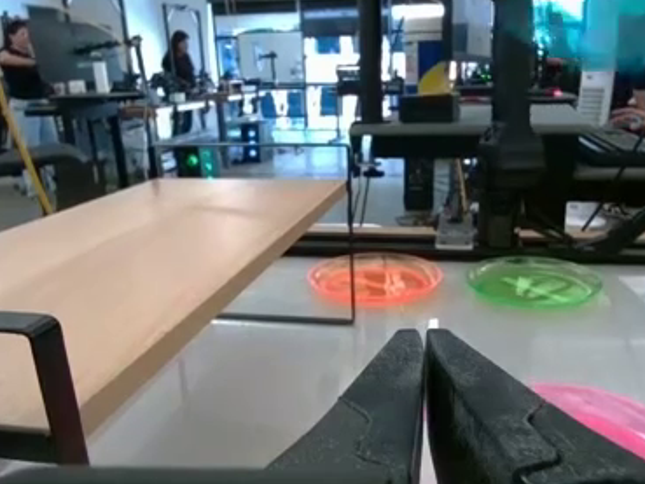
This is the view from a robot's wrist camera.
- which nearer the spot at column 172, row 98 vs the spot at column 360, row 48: The spot at column 360, row 48.
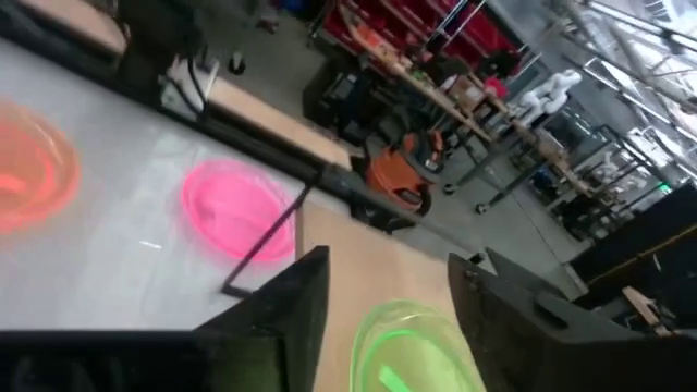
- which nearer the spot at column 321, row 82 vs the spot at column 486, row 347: The spot at column 486, row 347.
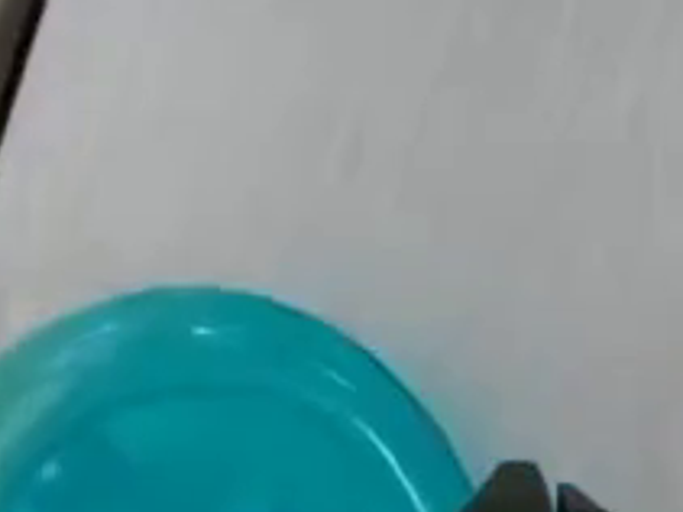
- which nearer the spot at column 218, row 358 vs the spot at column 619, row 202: The spot at column 619, row 202.
